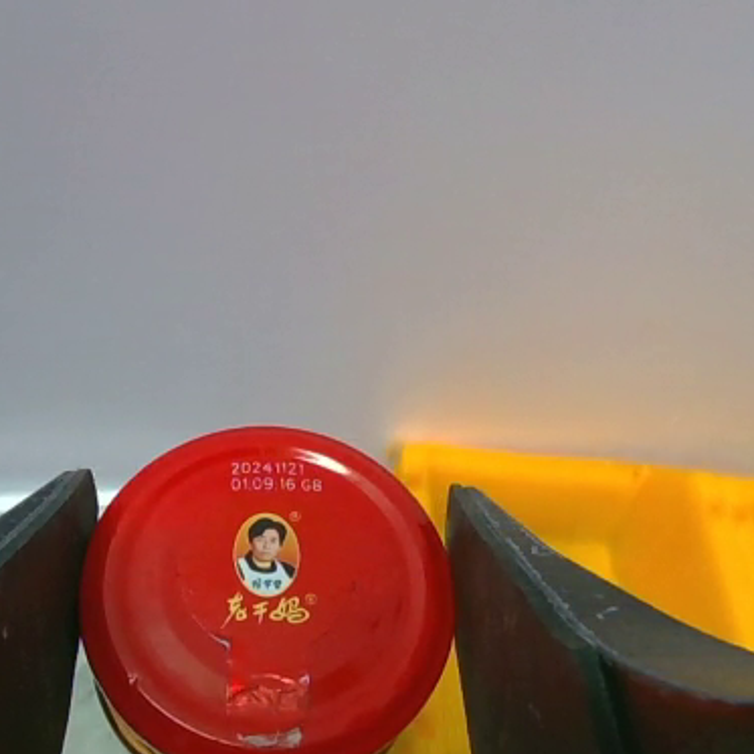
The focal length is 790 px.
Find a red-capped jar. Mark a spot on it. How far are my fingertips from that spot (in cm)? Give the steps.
Where the fingertips would meet: pixel (279, 499), depth ≈ 14.9 cm
Red-capped jar: pixel (265, 593), depth ≈ 12.1 cm
Forward = object depth - fingertip depth = 12.1 - 14.9 = -2.8 cm
Right of the fingertips ≈ -0.1 cm
Down from the fingertips ≈ 1.1 cm
Straight-line distance = sqrt(forward^2 + right^2 + down^2) = sqrt((-2.8)^2 + (-0.1)^2 + 1.1^2) = 3.0 cm
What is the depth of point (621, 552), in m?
0.347
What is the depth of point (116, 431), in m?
0.318
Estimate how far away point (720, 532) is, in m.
0.281
